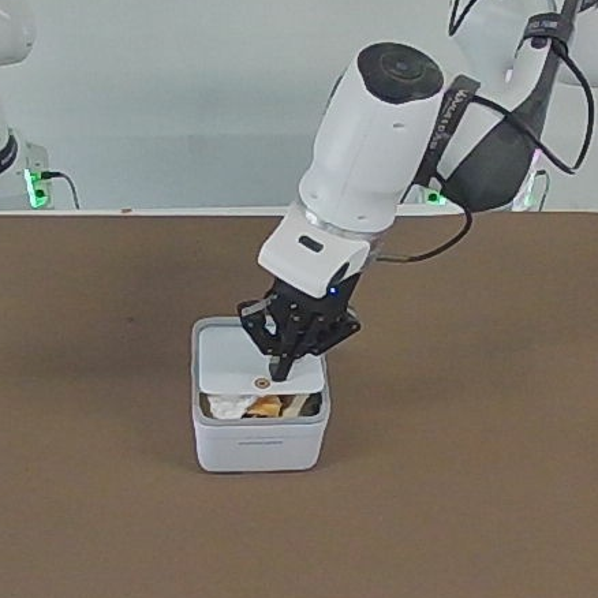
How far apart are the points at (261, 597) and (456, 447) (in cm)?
30.7
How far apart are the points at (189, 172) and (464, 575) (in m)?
1.335
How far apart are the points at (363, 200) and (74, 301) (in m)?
0.569
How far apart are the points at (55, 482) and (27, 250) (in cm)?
38.6
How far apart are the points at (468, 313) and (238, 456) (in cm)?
40.8
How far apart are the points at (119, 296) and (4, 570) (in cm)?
40.6
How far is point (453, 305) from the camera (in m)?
1.150
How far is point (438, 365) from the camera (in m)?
1.093
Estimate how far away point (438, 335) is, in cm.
112.1
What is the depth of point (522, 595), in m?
0.911
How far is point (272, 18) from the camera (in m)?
1.681
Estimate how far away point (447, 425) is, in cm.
103.9
